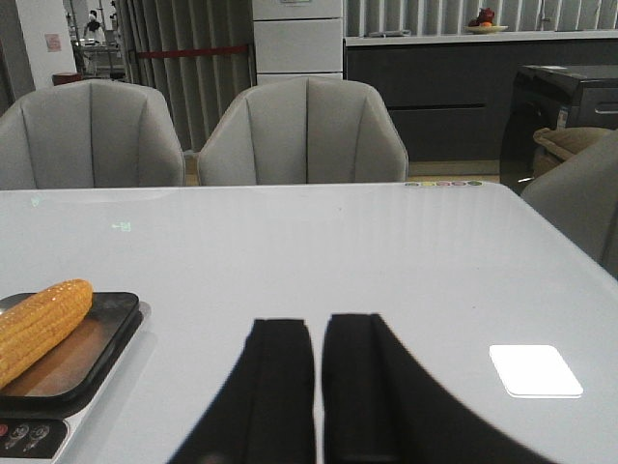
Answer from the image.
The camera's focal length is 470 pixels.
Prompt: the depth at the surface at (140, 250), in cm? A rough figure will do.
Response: 64 centimeters

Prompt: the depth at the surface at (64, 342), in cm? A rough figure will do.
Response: 39 centimeters

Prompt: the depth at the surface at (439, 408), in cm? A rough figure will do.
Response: 8 centimeters

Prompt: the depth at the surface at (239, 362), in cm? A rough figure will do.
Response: 10 centimeters

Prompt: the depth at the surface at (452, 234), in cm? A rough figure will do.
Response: 66 centimeters

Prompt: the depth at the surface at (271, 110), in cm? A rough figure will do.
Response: 117 centimeters

